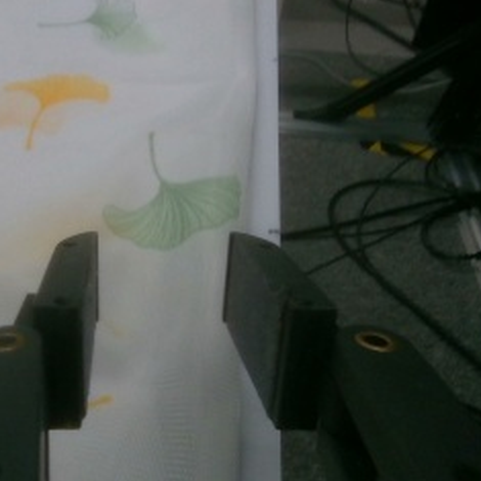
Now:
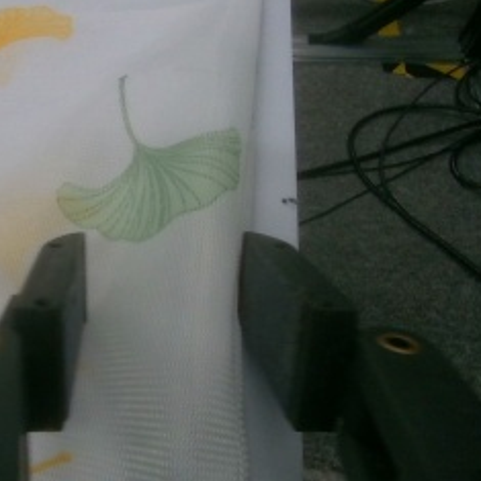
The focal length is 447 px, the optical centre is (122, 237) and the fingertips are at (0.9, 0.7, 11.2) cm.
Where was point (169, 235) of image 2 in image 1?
[188, 240]
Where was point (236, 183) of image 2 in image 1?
[237, 214]
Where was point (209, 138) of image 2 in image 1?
[217, 180]
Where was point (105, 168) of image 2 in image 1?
[138, 197]
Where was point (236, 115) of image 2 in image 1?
[236, 166]
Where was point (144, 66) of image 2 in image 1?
[166, 126]
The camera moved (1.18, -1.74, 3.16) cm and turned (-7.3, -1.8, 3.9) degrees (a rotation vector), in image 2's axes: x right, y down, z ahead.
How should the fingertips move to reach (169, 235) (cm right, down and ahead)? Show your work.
Match in image 1: (188, 240)
Lens distortion: small
Without the rotation = (188, 240) rotated by (7.3, 1.8, -3.9) degrees = (201, 178)
Parallax in y = 178 − 235 = -57 px
Pixels from centre = 178 − 237 = -59 px
Depth = (focal length × move down − pixels from centre × move ahead) / parallax = (447 × (-1.74) − (-59) × 3.16) / (-57) = (-777.78 − (-186.44)) / (-57) = -591.34 / (-57) = 10.4 cm
Right of the camera = (x − centre x) × depth / focal length = (169 − 122) × 10.4 / 447 = 1.1 cm
Down from the camera = (y − centre y) × depth / focal length = (235 − 237) × 10.4 / 447 = 0.0 cm
From the fingertips = (right, down, depth) − fingertips = (1.1, 0.0, 10.4) − (0.9, 0.7, 11.2) = (0.2, -0.7, -0.8) cm
Between the fingers? yes
